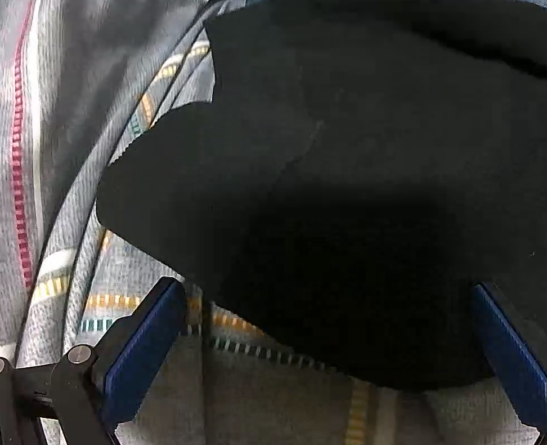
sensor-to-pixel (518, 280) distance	11.8 cm
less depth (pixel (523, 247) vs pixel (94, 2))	pixel (523, 247)
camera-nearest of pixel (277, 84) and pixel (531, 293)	pixel (531, 293)
